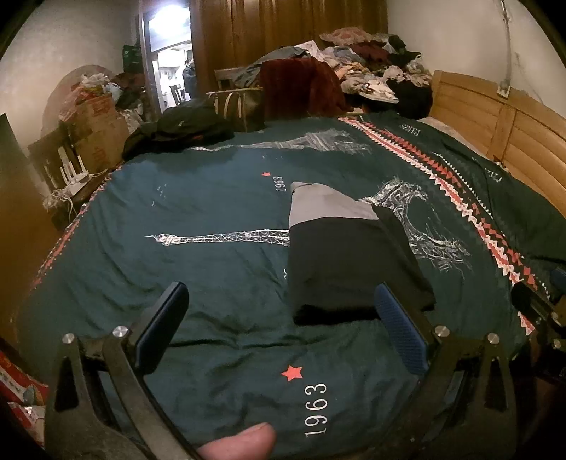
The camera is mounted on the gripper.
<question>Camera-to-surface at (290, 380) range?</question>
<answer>24.5 centimetres</answer>
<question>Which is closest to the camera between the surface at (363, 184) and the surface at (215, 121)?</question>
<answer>the surface at (363, 184)</answer>
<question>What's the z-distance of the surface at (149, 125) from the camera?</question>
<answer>88.1 centimetres</answer>
